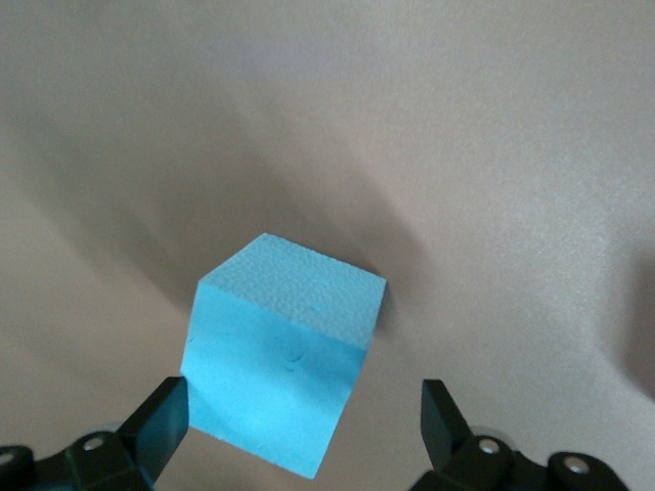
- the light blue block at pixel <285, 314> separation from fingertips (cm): 5.7
